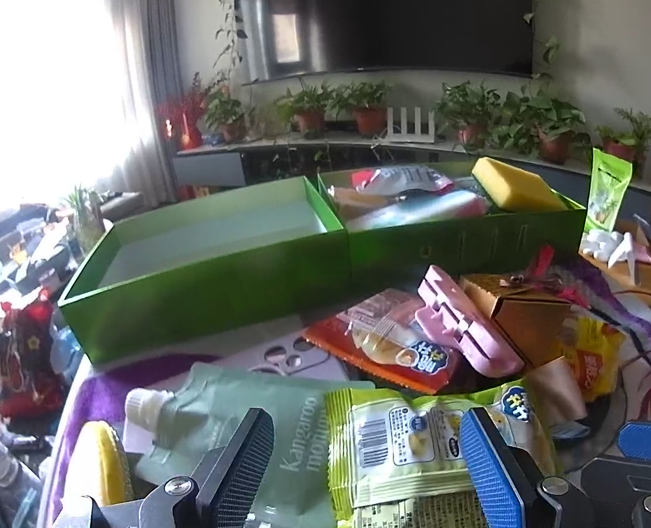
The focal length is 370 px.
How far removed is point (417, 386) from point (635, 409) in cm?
17.5

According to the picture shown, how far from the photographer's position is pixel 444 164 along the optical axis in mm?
488

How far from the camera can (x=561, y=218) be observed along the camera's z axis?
0.33 metres

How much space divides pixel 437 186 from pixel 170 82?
2.69 metres

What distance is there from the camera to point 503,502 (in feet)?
0.21

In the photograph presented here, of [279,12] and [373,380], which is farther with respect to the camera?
[279,12]

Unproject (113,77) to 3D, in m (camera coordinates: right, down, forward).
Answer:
(-1.524, -1.374, 2.044)

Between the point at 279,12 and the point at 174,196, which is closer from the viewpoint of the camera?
the point at 279,12

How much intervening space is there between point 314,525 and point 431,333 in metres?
0.13

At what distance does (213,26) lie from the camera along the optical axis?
6.540 ft

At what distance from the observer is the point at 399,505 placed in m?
0.12

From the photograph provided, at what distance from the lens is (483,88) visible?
1.30 m

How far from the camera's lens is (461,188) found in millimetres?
344

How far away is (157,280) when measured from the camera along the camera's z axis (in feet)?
0.91

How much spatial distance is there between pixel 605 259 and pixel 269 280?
0.64 metres

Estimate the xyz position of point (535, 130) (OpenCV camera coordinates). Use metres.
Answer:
(0.788, -0.554, 1.194)

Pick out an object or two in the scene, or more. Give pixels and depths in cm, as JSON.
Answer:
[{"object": "lime-green snack packet", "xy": [425, 483], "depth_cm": 12.1}, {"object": "yellow sponge", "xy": [517, 193], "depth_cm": 32.0}, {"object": "gold gabled box", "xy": [520, 312], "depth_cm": 19.0}, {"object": "orange packet", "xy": [390, 347], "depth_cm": 20.9}, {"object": "grey-green spouted pouch", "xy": [219, 405], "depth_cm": 18.7}]

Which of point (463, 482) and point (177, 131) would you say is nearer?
point (463, 482)
